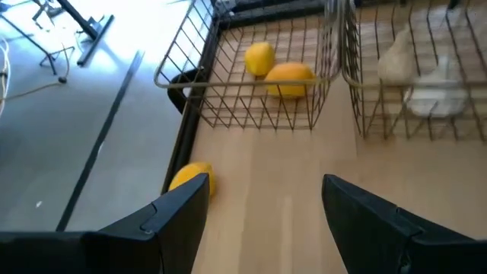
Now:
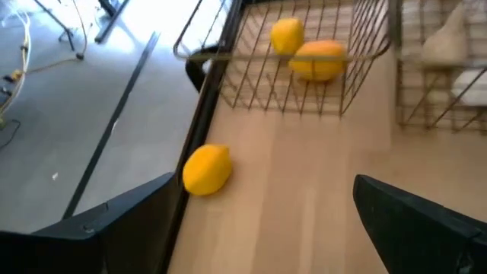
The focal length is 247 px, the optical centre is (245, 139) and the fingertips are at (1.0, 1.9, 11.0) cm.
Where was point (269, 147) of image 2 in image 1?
[248, 161]
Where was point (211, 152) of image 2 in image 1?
[196, 169]
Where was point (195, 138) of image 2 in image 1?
[179, 157]
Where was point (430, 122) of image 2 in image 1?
[387, 131]
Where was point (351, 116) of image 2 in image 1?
[319, 128]
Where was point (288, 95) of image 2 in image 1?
[263, 113]
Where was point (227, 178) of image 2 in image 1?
[211, 192]
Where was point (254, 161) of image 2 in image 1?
[235, 175]
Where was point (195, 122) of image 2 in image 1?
[179, 142]
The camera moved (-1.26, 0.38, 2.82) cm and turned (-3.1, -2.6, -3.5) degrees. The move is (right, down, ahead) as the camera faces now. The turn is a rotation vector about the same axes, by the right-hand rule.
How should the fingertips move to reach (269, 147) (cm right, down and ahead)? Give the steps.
In image 1: (248, 161)
Lens distortion: small
Corrected for the turn = (248, 161) rotated by (3.1, 2.6, 3.5) degrees = (258, 148)
Disparity in x = 258 - 269 = -11 px
Pixels from centre = 258 - 245 = 13 px
Depth = (focal length × move right - pixels from centre × move ahead) / disparity = (247 × (-1.26) - 13 × 2.82) / (-11) = (-311.22 - 36.66) / (-11) = -347.88 / (-11) = 31.6 cm
Right of the camera = (x - centre x) × depth / focal length = (269 - 245) × 31.6 / 247 = 3.1 cm
Down from the camera = (y - centre y) × depth / focal length = (147 - 139) × 31.6 / 247 = 1.0 cm
From the fingertips = (right, down, depth) - fingertips = (3.1, 1.0, 31.6) - (1.0, 1.9, 11.0) = (2.1, -0.9, 20.6) cm
Between the fingers? no
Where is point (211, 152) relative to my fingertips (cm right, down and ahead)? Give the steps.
In image 1: (196, 169)
Lens distortion: small
Corrected for the turn = (196, 169) rotated by (3.1, 2.6, 3.5) degrees = (206, 153)
Disparity in x = 206 - 211 = -5 px, too small to triangulate
Depth ≈ 29.5 cm
Right of the camera = (x - centre x) × depth / focal length = (211 - 245) × 29.5 / 247 = -4.1 cm
Down from the camera = (y - centre y) × depth / focal length = (152 - 139) × 29.5 / 247 = 1.6 cm
From the fingertips = (right, down, depth) - fingertips = (-4.1, 1.6, 29.5) - (1.0, 1.9, 11.0) = (-5.1, -0.3, 18.5) cm
Between the fingers? no
